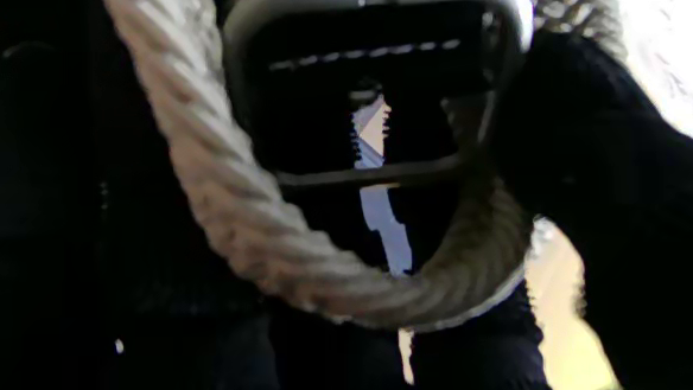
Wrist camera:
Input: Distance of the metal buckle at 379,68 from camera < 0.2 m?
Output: yes
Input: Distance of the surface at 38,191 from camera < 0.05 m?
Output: no
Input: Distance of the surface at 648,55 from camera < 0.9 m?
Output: yes
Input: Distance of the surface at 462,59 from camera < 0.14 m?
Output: yes
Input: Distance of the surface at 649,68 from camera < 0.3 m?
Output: no
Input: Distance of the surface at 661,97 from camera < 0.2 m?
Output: no
